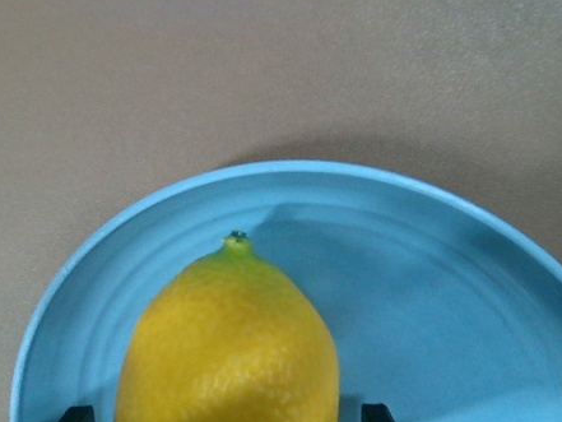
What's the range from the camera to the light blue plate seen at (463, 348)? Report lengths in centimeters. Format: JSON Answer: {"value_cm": 15.0}
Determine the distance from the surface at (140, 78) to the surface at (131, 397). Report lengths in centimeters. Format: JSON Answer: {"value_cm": 10.2}
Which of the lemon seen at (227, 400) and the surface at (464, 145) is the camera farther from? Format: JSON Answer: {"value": "surface at (464, 145)"}
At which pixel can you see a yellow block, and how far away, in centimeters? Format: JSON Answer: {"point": null, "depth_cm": null}
